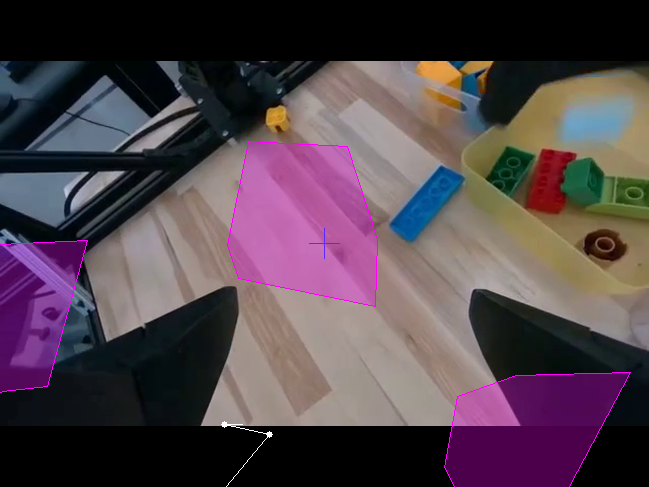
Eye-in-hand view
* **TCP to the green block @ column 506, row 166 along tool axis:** 27 cm
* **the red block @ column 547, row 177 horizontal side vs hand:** Right
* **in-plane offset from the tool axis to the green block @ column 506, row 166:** 18 cm to the right, 1 cm up
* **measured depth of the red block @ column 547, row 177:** 33 cm
